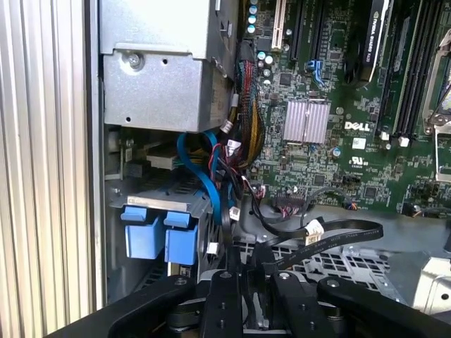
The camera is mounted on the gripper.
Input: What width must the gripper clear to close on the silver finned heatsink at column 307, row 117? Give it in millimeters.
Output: ~43 millimeters.
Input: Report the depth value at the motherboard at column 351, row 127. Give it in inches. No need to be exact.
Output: ~12 inches.
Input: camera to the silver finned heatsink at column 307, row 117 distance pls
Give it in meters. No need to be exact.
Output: ~0.29 meters.
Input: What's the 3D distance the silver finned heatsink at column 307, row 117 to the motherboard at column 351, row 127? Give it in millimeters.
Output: ~49 millimeters.
